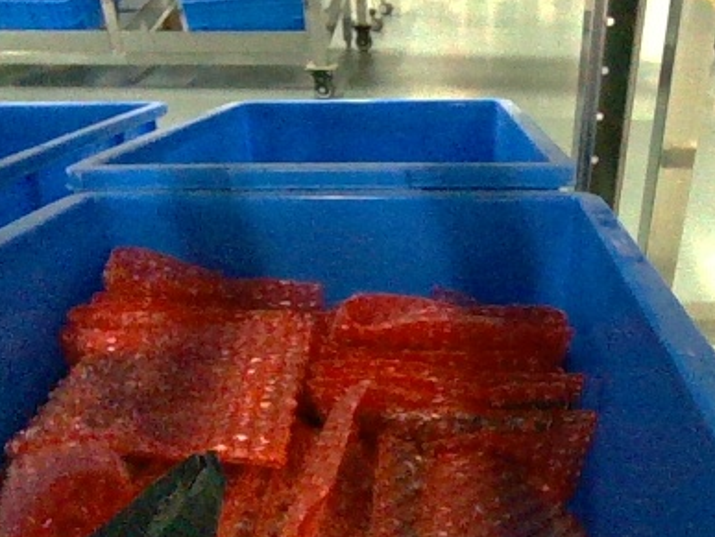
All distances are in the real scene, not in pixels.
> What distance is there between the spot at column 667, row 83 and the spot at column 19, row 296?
59.1 centimetres
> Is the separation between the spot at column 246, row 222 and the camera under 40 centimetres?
No
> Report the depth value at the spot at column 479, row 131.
94.0 centimetres
